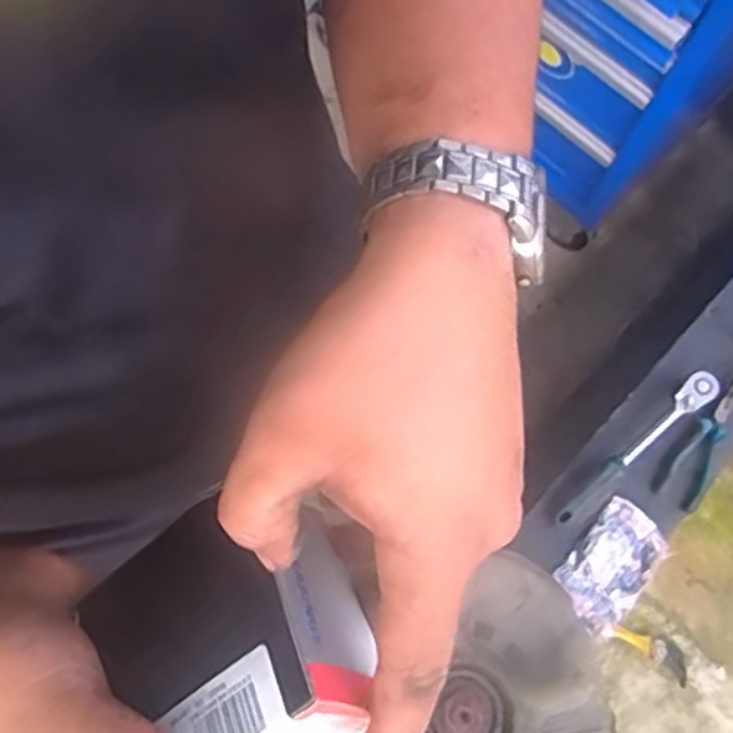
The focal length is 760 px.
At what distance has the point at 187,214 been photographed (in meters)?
0.254

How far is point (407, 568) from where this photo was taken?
0.712ft

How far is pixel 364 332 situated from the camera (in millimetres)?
214

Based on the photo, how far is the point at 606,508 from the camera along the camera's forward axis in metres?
0.886

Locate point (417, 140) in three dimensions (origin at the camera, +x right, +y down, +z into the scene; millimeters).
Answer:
(16, -71, 230)

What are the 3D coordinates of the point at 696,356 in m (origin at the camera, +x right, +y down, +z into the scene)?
(0.401, -0.018, 0.931)

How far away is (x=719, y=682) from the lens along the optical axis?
4.329 feet

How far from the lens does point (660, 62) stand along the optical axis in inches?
34.96

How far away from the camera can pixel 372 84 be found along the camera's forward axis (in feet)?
0.842

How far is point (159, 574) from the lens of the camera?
331mm

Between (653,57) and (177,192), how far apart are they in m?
0.818

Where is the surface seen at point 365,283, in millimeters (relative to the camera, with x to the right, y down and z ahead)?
(0, -25, 219)

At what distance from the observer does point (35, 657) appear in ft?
0.810
